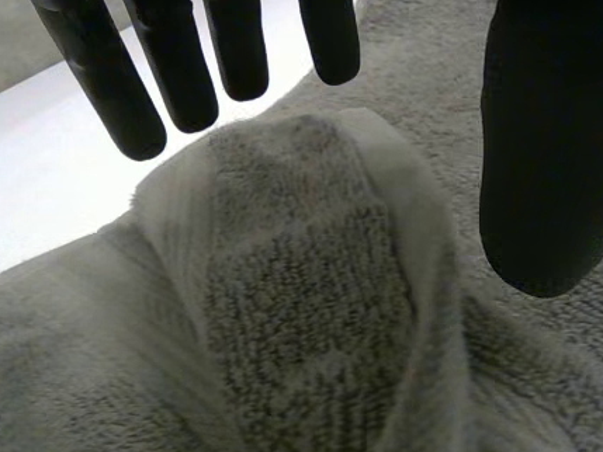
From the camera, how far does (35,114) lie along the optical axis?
51.9 centimetres

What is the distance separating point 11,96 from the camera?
602 mm

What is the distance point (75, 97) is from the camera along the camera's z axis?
0.528 metres

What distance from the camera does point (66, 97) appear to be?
0.535 m

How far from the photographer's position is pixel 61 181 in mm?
400

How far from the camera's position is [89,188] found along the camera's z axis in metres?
0.385
